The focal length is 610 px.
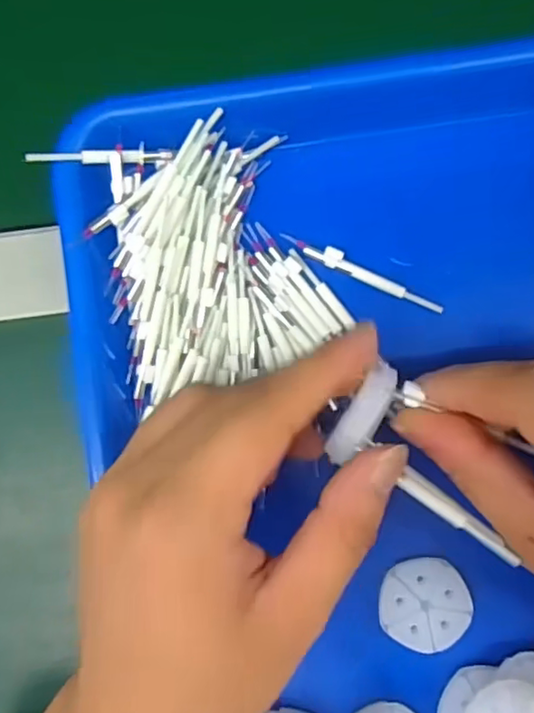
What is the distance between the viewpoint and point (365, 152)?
288mm

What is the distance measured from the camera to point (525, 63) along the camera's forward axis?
0.266 m

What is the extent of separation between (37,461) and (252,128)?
18.4cm

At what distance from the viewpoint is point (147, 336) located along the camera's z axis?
262mm

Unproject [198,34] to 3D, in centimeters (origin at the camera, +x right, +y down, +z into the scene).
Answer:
(-8.0, -37.6, 74.4)

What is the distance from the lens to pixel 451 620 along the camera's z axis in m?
0.251

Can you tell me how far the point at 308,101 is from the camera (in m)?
0.279

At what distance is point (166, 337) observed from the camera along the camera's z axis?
0.263m

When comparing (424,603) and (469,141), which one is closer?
(424,603)

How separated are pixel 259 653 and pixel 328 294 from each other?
15.2cm

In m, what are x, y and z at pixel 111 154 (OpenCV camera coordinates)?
(-0.064, -0.083, 0.260)

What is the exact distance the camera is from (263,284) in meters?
0.272

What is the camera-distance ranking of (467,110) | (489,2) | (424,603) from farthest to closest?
(489,2), (467,110), (424,603)

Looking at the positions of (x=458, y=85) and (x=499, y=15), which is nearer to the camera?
(x=458, y=85)

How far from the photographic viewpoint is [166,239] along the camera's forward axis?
0.854 feet

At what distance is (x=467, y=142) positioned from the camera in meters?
0.282

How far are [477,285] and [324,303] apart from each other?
7.1cm

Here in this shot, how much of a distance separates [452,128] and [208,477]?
20.3 cm

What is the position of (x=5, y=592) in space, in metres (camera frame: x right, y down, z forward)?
(-0.123, 0.112, 0.285)

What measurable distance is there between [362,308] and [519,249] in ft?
0.250

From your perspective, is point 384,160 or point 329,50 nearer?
point 384,160

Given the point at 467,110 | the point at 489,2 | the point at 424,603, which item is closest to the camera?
the point at 424,603

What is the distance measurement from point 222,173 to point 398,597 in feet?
0.649
